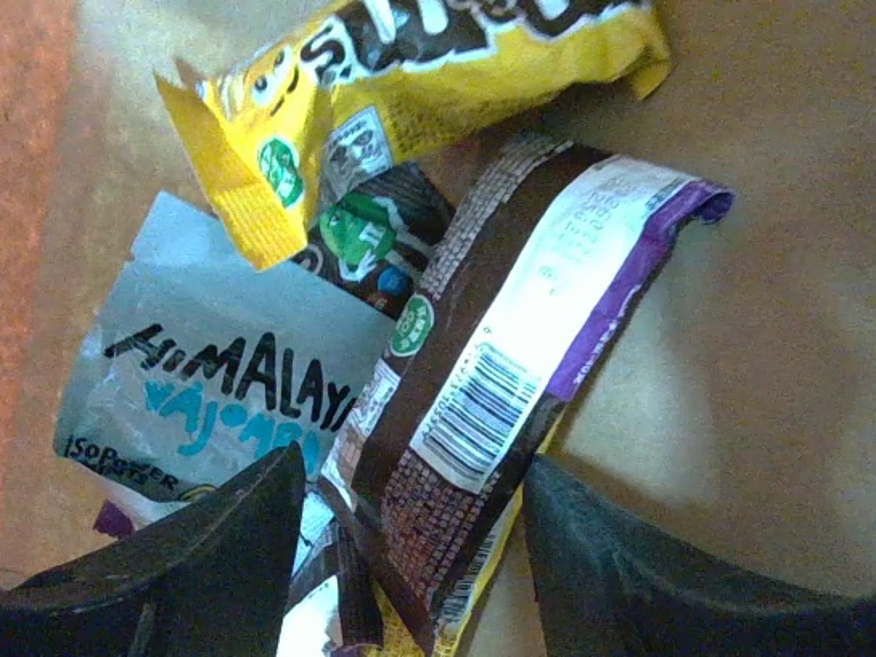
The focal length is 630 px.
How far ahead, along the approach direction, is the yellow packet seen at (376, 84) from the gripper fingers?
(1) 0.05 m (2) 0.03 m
(1)
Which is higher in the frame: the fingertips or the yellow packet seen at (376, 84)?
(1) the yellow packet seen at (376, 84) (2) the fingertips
(1)
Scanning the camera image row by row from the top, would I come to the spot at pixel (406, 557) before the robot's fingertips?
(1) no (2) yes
(1)
